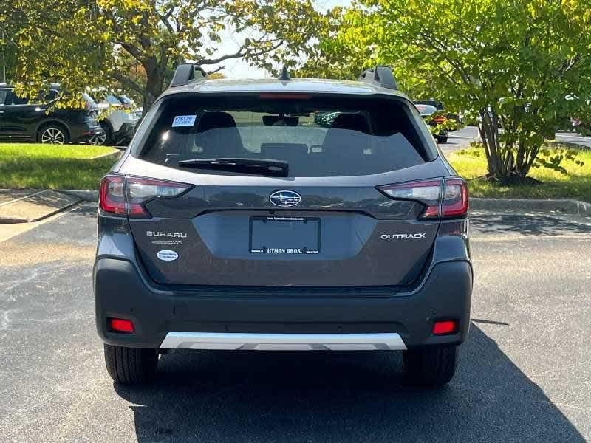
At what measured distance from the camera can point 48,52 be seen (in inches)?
570

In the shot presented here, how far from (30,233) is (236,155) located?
594 centimetres

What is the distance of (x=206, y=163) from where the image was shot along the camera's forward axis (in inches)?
148

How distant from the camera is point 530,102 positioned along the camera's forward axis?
1232cm

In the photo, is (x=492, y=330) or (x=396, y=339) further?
(x=492, y=330)

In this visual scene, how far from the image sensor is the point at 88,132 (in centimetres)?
2034

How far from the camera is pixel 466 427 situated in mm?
3934

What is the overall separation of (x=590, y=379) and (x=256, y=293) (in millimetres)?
2184

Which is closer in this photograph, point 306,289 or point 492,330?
point 306,289

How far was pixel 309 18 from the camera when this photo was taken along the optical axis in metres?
15.6

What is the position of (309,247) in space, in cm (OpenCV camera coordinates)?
(6, 12, 363)

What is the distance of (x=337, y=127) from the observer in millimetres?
3980

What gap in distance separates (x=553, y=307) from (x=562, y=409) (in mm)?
2146

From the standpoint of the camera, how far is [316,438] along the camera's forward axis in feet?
12.4

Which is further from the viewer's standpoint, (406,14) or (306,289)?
(406,14)

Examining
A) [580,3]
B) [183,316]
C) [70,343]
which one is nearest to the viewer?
[183,316]

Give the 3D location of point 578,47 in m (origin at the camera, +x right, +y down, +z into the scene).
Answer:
(4.16, -2.55, 11.84)

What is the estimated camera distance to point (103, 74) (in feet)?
50.4

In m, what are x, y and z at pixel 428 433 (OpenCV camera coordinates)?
(0.64, 1.01, 3.85)

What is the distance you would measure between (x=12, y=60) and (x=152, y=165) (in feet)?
38.1

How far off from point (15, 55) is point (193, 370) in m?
11.0

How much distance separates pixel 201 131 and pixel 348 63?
11992 mm

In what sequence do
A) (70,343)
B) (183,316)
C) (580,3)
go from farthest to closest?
(580,3) → (70,343) → (183,316)
